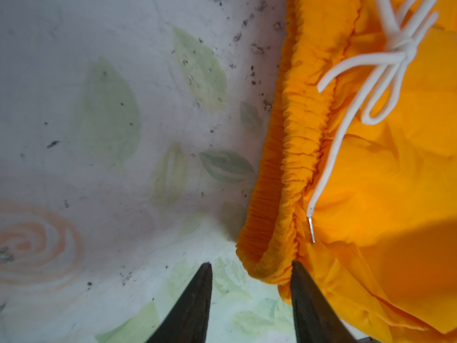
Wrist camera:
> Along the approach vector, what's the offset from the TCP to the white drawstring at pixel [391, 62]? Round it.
Around 4cm
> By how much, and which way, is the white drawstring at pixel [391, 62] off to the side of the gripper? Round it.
Right: 7cm
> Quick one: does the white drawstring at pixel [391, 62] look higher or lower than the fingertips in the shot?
Higher
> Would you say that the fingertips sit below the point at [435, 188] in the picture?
Yes
